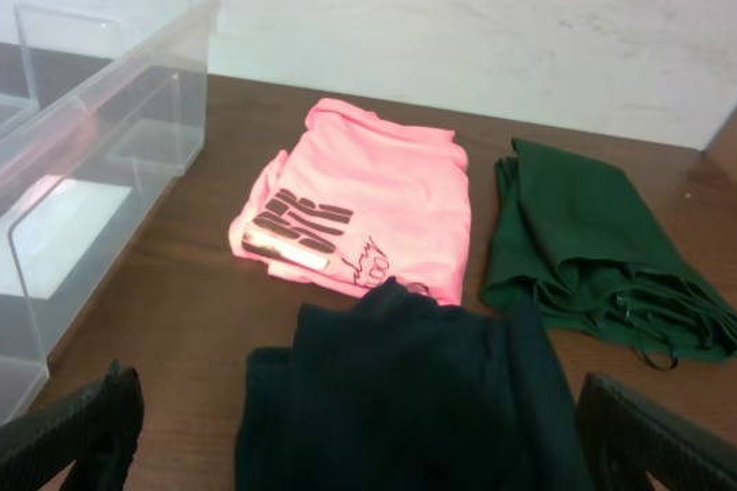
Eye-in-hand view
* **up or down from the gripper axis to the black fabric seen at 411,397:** down
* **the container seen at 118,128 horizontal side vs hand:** left
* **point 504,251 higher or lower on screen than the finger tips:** higher
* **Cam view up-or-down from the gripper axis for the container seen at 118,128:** up
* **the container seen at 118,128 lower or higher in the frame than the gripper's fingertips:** higher
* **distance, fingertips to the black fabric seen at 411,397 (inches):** 6.3
